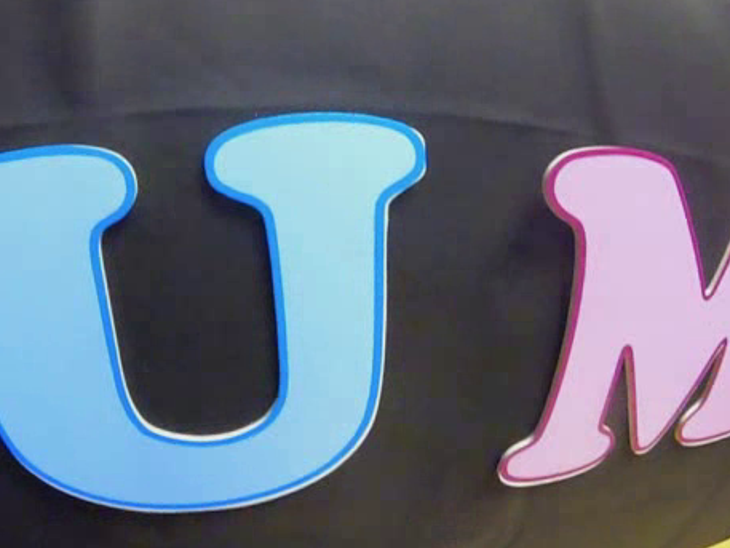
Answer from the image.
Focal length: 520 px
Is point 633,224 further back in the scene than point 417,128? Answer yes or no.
yes
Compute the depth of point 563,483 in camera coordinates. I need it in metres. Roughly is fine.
about 0.42 meters
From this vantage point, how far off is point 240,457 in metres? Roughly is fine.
about 0.33 meters
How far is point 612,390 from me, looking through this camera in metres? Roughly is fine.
about 0.38 meters
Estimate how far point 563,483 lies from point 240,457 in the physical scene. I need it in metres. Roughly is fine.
about 0.30 meters
